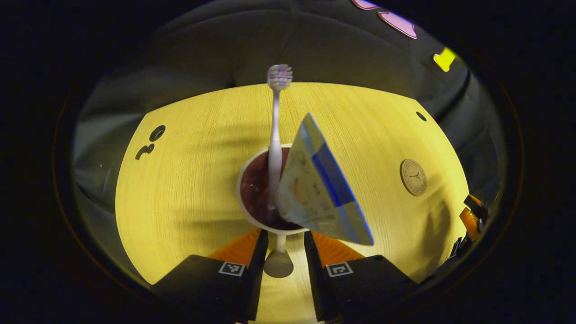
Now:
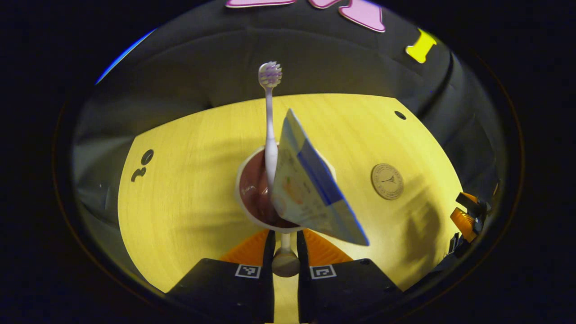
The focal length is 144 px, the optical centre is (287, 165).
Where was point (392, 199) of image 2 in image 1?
[417, 195]
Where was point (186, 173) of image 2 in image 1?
[204, 152]
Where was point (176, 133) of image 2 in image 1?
[194, 111]
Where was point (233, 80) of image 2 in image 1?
[266, 59]
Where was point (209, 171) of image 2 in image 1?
[234, 151]
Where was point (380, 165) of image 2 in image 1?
[408, 161]
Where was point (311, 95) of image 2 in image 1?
[340, 86]
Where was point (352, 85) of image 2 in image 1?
[379, 81]
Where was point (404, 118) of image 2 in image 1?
[424, 119]
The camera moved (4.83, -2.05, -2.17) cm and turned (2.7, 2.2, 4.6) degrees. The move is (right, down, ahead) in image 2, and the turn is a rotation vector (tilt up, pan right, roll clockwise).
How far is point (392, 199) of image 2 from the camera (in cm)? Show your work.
Same point in image 1: (417, 195)
Lens distortion: too large to triangulate
Estimated depth ≈ 22.6 cm
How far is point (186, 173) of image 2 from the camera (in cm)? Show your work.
Same point in image 1: (204, 152)
Lens distortion: too large to triangulate
Estimated depth ≈ 23.4 cm
